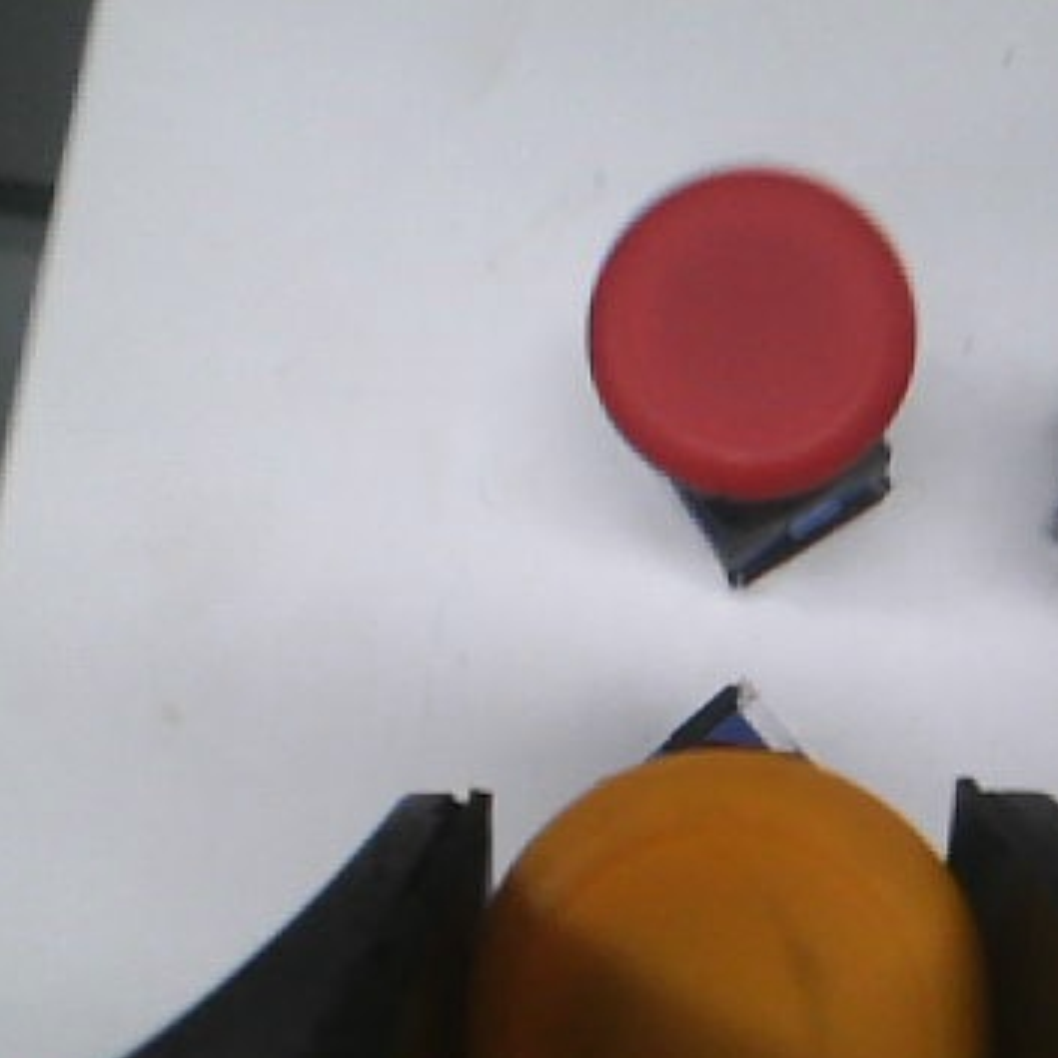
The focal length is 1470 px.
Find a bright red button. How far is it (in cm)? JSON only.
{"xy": [750, 328], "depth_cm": 17.1}
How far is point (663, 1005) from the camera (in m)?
0.101
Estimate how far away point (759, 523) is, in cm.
20.6
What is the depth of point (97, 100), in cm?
25.8
